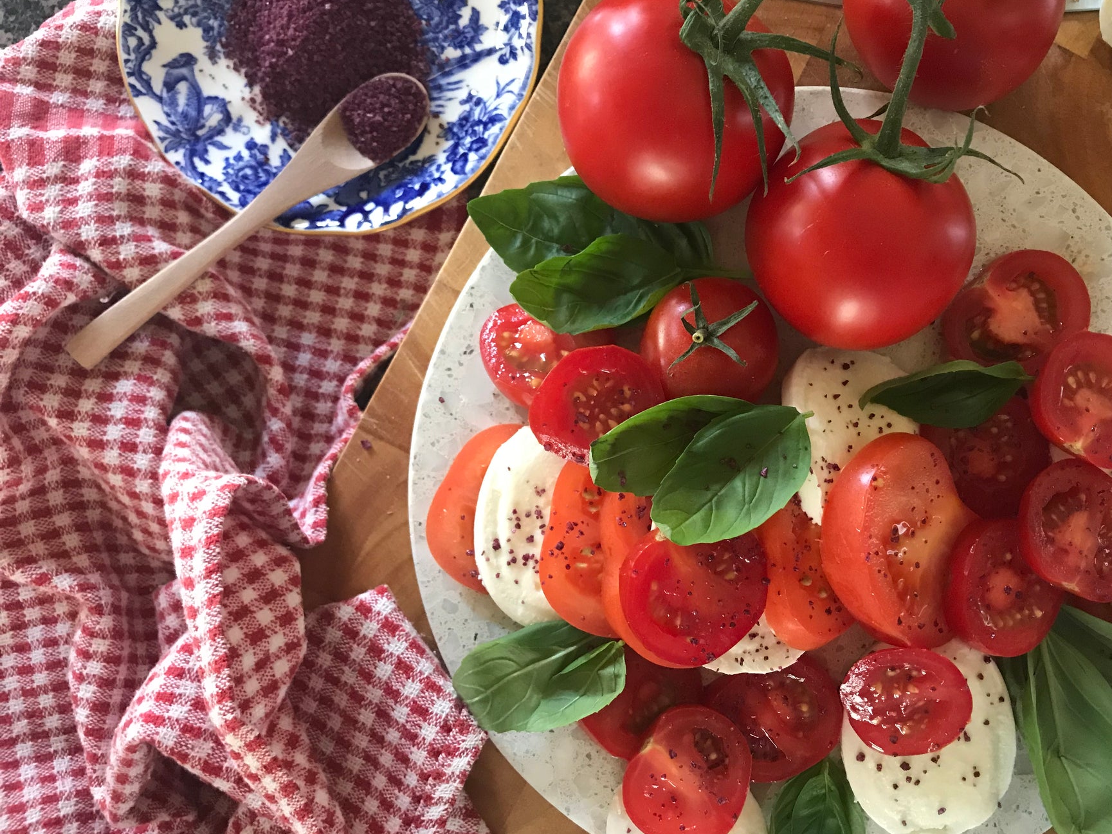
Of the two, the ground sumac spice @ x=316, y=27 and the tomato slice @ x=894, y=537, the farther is the ground sumac spice.
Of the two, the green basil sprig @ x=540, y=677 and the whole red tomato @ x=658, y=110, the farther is the green basil sprig.
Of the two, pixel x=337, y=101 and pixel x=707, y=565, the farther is pixel x=337, y=101.
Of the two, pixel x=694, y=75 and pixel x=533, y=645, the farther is pixel x=533, y=645.
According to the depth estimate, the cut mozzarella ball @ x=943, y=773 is 36.4 centimetres from the camera.
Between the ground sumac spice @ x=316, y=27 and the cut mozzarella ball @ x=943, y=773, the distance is 32.7 centimetres.
